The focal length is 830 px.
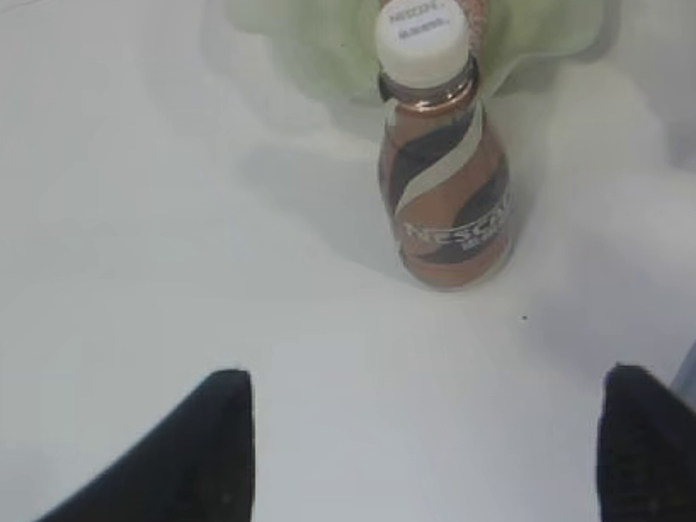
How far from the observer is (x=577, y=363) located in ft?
1.24

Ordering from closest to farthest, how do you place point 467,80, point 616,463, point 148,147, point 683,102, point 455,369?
point 616,463 < point 467,80 < point 455,369 < point 683,102 < point 148,147

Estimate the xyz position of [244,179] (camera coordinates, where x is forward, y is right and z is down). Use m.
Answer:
(0.459, -0.056, -0.045)

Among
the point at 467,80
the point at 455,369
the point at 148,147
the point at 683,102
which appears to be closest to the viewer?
the point at 467,80

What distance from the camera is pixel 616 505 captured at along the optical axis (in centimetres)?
11.0

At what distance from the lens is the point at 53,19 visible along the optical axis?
0.54 metres

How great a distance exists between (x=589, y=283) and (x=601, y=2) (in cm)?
14.7

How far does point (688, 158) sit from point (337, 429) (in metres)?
0.22

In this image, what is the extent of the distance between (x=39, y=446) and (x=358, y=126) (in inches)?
8.81

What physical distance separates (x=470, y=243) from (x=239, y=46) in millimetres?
222

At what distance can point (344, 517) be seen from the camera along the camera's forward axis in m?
0.37

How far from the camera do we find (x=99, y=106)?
0.50 m

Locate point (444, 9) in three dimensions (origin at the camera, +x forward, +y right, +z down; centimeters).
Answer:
(27.6, 3.3, -8.5)

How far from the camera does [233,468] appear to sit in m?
0.11

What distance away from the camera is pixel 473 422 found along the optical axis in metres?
0.38

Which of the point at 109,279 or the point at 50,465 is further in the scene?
the point at 109,279

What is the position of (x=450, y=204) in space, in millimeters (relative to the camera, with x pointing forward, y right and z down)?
(335, 41, -23)

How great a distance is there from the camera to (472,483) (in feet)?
1.20

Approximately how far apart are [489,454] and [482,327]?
0.06m

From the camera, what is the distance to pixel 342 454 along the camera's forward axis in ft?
1.25

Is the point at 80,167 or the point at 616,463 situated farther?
the point at 80,167

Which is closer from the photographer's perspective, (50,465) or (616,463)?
(616,463)

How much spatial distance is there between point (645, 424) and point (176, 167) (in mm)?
401
